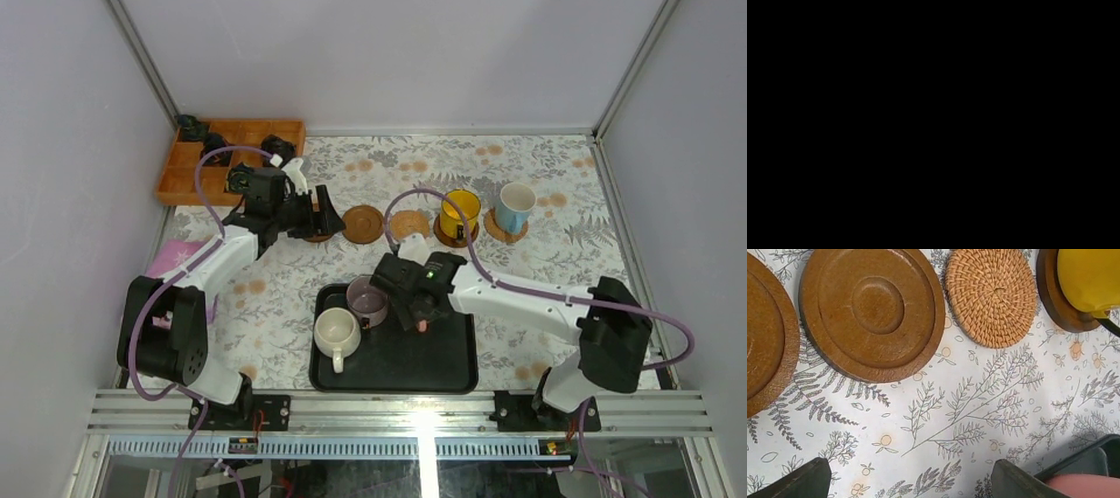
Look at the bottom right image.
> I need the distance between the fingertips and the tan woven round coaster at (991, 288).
21.3 centimetres
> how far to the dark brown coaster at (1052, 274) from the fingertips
27.6 centimetres
